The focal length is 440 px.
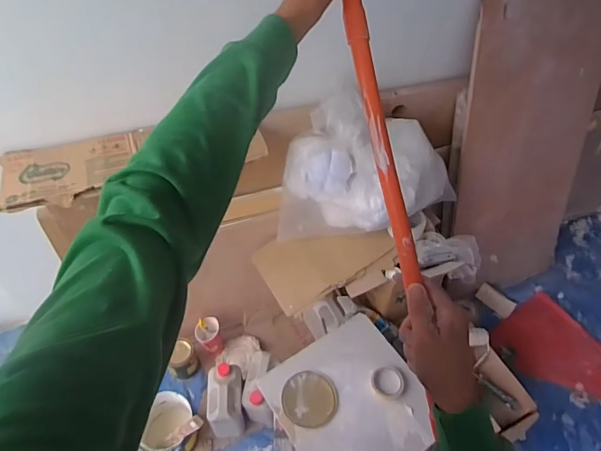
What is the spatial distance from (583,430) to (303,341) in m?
1.085

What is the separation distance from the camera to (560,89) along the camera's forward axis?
1.563 m

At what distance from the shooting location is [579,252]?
2138mm

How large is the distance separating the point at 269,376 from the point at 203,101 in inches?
42.02

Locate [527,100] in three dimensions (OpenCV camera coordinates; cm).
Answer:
(80.1, -44.1, 154.1)

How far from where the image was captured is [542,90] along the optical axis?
1543 millimetres

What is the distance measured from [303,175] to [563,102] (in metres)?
1.057

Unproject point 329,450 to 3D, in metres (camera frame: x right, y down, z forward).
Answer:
(0.080, 0.619, 1.198)

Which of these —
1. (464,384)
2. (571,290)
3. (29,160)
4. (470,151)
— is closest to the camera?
(464,384)

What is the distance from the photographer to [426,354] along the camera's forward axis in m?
0.436

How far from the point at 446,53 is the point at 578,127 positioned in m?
0.633

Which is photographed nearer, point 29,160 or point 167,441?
point 29,160

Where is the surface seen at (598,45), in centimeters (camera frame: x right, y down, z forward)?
(103.4, -62.5, 151.2)

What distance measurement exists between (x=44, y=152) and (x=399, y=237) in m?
1.033

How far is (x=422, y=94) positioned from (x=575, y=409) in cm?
132.7

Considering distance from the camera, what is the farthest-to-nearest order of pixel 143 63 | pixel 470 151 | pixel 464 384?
1. pixel 470 151
2. pixel 143 63
3. pixel 464 384

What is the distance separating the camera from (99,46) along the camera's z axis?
123.1cm

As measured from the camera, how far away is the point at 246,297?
170.7cm

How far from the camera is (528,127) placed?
5.260 feet

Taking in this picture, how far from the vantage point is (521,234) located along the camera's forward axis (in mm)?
1835

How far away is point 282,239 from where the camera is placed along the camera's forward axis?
4.817 feet

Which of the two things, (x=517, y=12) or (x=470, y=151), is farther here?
(x=470, y=151)

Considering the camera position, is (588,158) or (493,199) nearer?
(493,199)
